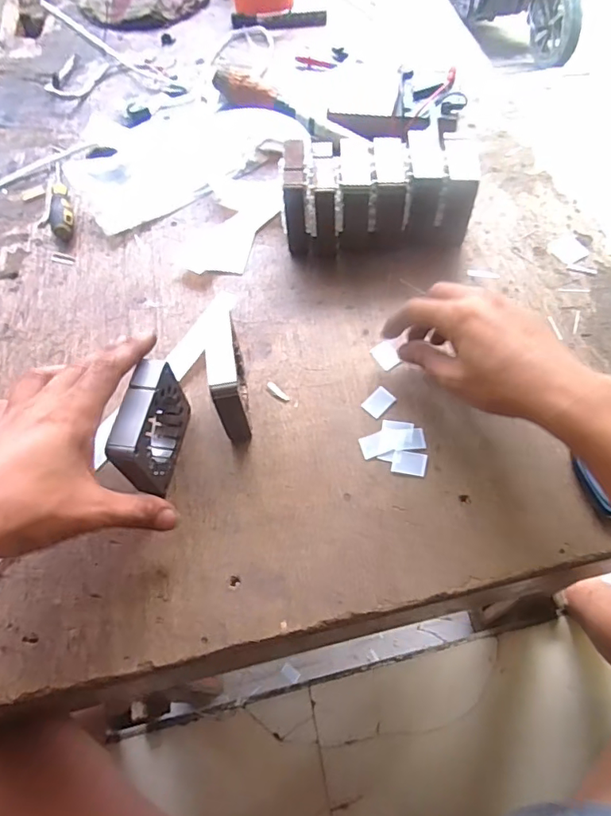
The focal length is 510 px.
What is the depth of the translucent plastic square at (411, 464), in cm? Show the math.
Opposite edges: (390, 460), (427, 466)
Actual span ~ 2.8 cm
Span in pixels = sqrt((427 - 390)**2 + (466 - 460)**2) = 37 px
Depth = focal length * actual span / span in pixels = 510 * 2.8 / 37 = 38.6 cm
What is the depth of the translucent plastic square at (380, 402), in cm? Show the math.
Opposite edges: (389, 391), (367, 413)
Actual span ~ 2.6 cm
Span in pixels = sqrt((389 - 367)**2 + (413 - 391)**2) = 31 px
Depth = focal length * actual span / span in pixels = 510 * 2.6 / 31 = 42.8 cm
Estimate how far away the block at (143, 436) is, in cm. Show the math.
Opposite edges: (169, 365), (130, 483)
Actual span ~ 8.9 cm
Span in pixels = sqrt((169 - 130)**2 + (483 - 365)**2) = 124 px
Depth = focal length * actual span / span in pixels = 510 * 8.9 / 124 = 36.6 cm
